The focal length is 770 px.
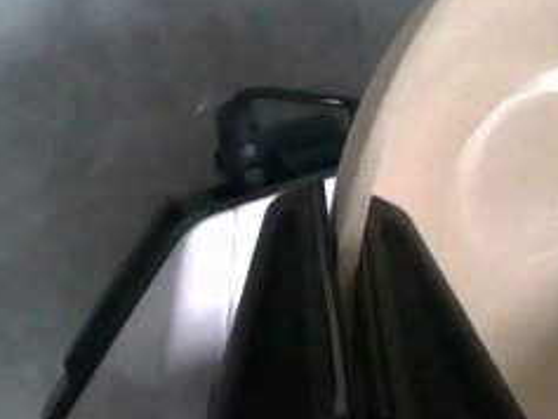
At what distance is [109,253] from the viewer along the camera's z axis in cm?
64.1

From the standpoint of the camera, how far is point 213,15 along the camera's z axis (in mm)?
623

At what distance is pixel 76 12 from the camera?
59.1cm

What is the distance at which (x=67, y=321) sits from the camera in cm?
64.2

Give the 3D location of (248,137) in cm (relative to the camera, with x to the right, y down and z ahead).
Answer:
(-1.8, -4.0, 44.4)

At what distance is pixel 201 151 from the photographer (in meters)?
0.646

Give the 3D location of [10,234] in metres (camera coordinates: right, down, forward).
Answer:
(-0.215, 0.020, 0.614)

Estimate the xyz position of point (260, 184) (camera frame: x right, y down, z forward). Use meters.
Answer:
(-0.011, -0.013, 0.434)

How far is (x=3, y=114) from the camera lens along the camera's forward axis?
59.3cm

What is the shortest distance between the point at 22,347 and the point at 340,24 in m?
0.379

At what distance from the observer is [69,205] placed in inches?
24.50

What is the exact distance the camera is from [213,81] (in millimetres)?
636

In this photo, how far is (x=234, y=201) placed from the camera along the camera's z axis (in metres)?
0.420
